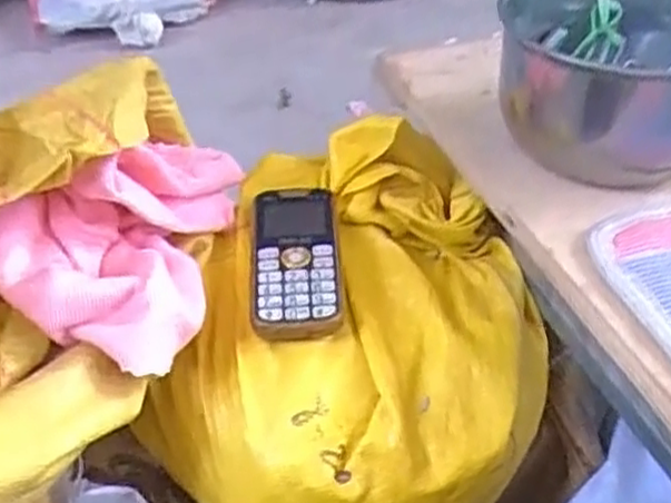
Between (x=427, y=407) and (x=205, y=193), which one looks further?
(x=205, y=193)

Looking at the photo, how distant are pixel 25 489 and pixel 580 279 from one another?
1.054ft

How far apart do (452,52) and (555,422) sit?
0.345 metres

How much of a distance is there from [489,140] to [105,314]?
0.305m

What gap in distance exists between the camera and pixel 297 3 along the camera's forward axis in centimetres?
259.0

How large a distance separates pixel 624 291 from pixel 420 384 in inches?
5.49

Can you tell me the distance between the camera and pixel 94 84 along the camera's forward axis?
0.529 meters

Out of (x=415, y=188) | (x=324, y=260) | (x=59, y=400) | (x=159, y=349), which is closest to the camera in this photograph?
(x=59, y=400)

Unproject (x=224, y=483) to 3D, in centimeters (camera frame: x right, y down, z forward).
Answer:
(-6.7, 14.1, 47.8)

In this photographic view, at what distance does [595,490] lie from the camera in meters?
0.534

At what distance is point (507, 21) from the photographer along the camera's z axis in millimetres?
573

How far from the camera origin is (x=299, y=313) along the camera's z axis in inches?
19.78

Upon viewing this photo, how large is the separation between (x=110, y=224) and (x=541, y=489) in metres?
0.362

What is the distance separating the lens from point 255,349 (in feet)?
1.657

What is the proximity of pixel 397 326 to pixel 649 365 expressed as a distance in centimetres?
17.5

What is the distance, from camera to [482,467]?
0.470 meters

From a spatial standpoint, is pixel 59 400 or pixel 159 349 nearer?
pixel 59 400

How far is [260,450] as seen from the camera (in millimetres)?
465

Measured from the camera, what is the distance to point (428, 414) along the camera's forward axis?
0.482m

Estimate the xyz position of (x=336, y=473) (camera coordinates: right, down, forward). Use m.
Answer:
(0.001, 0.131, 0.460)

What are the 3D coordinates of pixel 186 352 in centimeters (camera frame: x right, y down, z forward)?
(-9.2, 6.3, 49.5)

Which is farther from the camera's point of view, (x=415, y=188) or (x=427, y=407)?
(x=415, y=188)

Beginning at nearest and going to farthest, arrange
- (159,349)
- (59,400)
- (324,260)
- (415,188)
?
(59,400)
(159,349)
(324,260)
(415,188)
